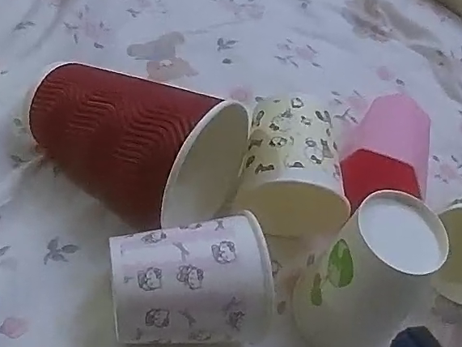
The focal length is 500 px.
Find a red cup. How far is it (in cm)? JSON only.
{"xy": [156, 150], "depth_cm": 25.6}
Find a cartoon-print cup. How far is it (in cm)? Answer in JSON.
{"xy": [197, 281], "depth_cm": 22.3}
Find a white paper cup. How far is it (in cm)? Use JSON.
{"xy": [354, 296], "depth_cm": 23.3}
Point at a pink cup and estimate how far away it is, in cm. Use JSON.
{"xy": [385, 157], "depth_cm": 28.9}
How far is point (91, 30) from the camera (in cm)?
42.3
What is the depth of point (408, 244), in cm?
22.7
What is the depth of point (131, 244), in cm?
23.6
